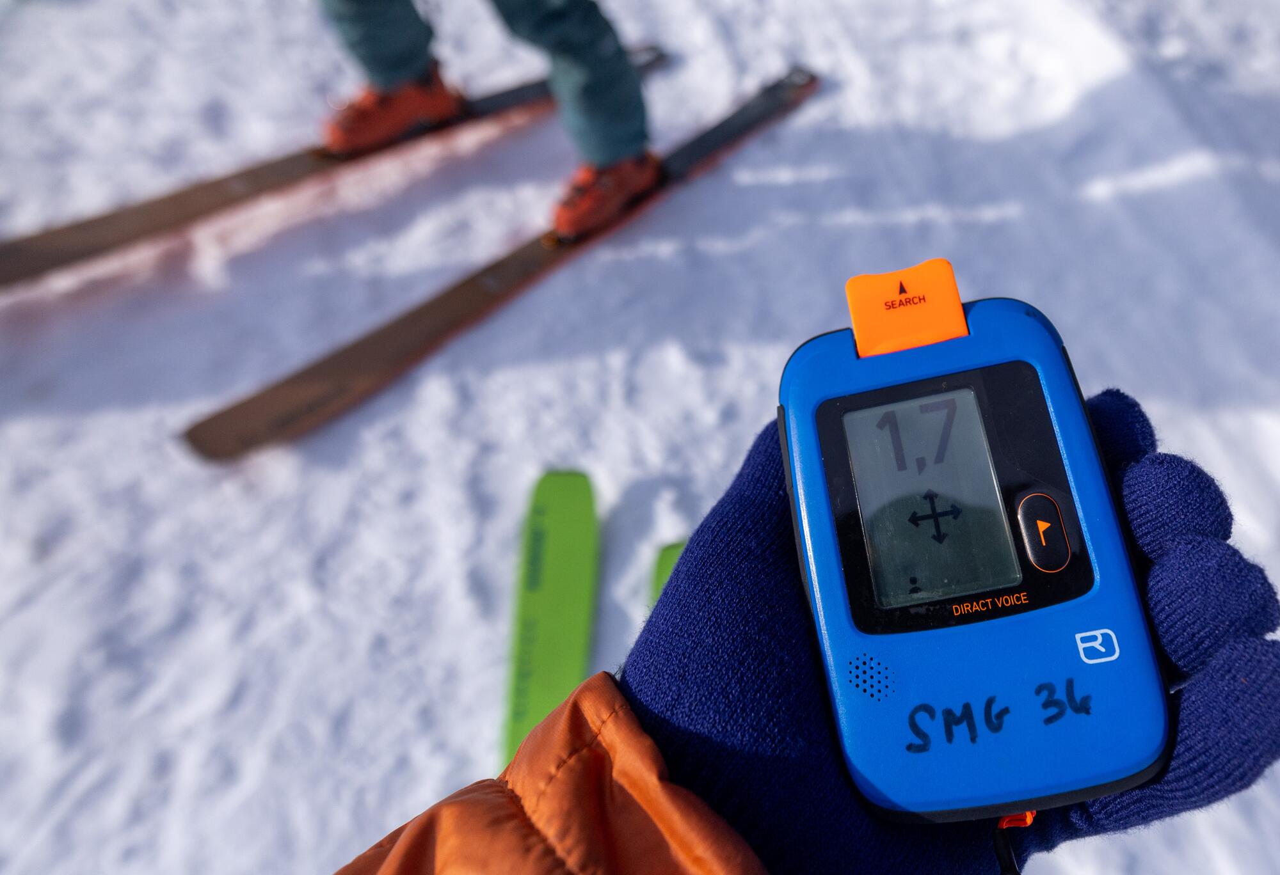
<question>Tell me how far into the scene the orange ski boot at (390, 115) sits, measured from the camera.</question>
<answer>89.3 inches</answer>
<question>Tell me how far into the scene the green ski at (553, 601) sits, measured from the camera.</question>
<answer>62.6 inches</answer>
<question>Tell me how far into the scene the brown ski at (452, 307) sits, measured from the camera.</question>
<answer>77.4 inches</answer>
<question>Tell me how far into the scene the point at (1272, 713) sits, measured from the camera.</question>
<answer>35.8 inches</answer>
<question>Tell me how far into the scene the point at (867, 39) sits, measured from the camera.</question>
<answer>94.6 inches</answer>
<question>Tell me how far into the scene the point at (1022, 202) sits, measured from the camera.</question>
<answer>80.4 inches</answer>
